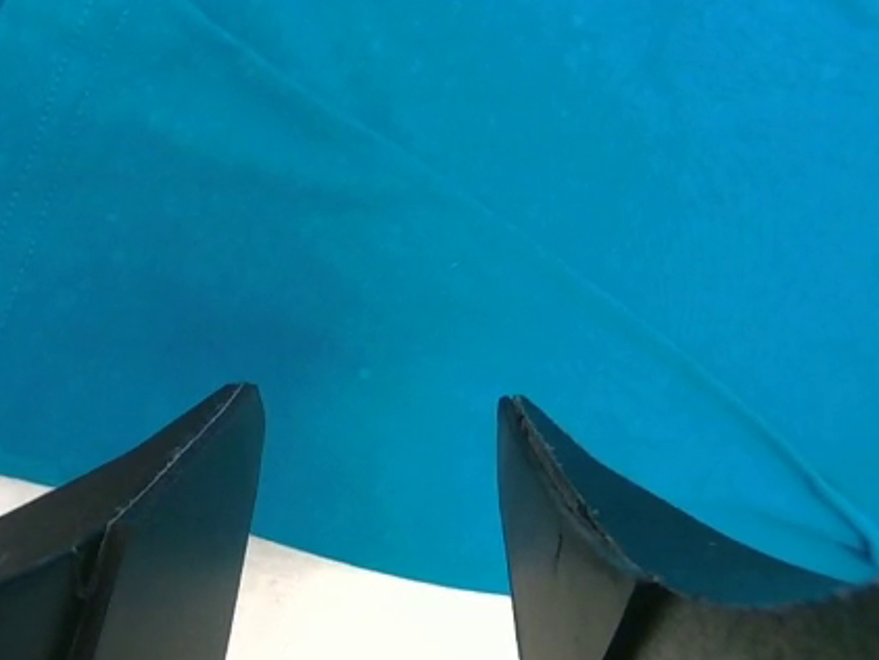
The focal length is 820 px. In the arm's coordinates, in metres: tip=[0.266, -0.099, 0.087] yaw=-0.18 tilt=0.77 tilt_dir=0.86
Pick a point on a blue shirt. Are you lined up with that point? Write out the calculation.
Blue shirt: at (575, 120)
Spot straight below the gripper: (262, 322)
Gap right in the image ≈ 0.094 m
Gap up in the image ≈ 0.052 m
Image right, in the arm's axes = (cos(yaw), sin(yaw)) = (cos(-0.18), sin(-0.18)) = (0.984, -0.179)
Image up, in the arm's axes = (-sin(yaw), cos(yaw)) = (0.179, 0.984)
Move = gap right × image right + gap up × image up = 0.094 × (0.984, -0.179) + 0.052 × (0.179, 0.984) = (0.102, 0.034) m
Target = tip + move = (0.266, -0.099) + (0.102, 0.034) = (0.368, -0.065) m
Distance to move = √(0.102² + 0.034²) = 0.108 m
Lined up (within 0.02 m)? 0.108 ≥ 0.02, so no
